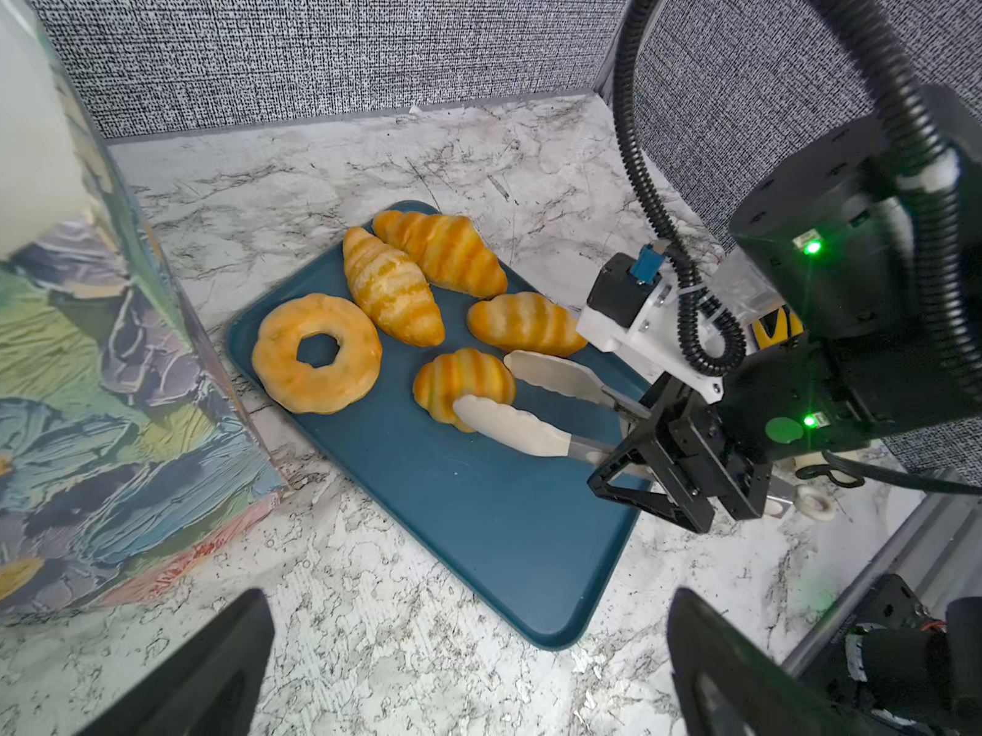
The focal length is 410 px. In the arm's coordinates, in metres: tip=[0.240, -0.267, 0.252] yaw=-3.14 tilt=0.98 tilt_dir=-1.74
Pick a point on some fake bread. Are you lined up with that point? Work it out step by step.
Fake bread: pixel (439, 255)
Spot straight below the gripper: (380, 615)
Gap right in the image: about 0.027 m
Gap up in the image: about 0.292 m
Image right, in the arm's axes = (cos(yaw), sin(yaw)) = (cos(-3.14), sin(-3.14)) = (-1.000, -0.002)
Image up, in the arm's axes = (-sin(yaw), cos(yaw)) = (0.002, -1.000)
Move = gap right * image right + gap up * image up = 0.027 * (-1.000, -0.002) + 0.292 * (0.002, -1.000) = (-0.026, -0.292) m
Goal = tip + move = (0.240, -0.267) + (-0.026, -0.292) = (0.214, -0.559) m
Length of the move = sqrt((-0.026)^2 + (-0.292)^2) = 0.293 m
Lined up (within 0.02 m)? 0.293 >= 0.02, so no
